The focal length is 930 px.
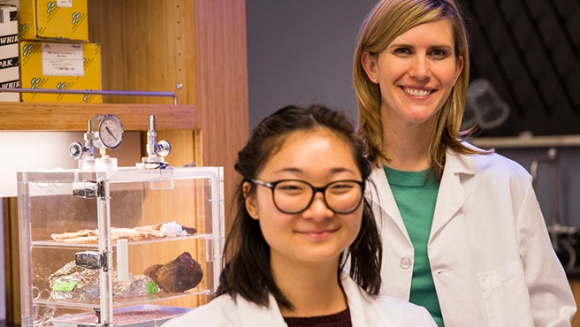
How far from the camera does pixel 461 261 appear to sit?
2.03m

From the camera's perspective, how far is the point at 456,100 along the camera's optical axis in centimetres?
209

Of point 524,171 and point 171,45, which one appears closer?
point 524,171

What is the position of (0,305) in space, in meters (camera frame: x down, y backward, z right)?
(0.57, -3.78, -1.17)

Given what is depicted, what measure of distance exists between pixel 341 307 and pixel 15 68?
1.67 meters

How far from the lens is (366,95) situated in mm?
2089

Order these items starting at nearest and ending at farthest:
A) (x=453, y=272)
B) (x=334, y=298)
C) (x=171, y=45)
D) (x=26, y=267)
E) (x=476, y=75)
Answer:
(x=334, y=298) < (x=453, y=272) < (x=26, y=267) < (x=171, y=45) < (x=476, y=75)

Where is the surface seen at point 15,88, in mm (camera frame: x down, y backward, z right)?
(-222, -2779, -816)

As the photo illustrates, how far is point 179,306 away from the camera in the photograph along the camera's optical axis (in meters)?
3.22

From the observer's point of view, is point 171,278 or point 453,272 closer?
point 453,272

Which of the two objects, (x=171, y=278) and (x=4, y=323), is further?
(x=4, y=323)

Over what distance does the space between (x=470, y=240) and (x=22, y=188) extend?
1.37 meters

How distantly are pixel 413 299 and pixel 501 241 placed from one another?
0.23 metres

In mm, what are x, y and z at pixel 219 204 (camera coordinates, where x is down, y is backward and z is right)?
(134, -3042, -229)

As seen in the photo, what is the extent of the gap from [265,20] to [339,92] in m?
0.68

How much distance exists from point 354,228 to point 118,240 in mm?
1326

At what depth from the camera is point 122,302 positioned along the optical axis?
2.73 metres

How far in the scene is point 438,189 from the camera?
2082 mm

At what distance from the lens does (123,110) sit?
3001mm

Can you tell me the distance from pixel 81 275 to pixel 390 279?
110 centimetres

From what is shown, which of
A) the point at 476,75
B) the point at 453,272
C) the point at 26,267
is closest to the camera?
the point at 453,272

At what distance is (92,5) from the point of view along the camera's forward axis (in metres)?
3.48

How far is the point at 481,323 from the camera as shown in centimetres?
203
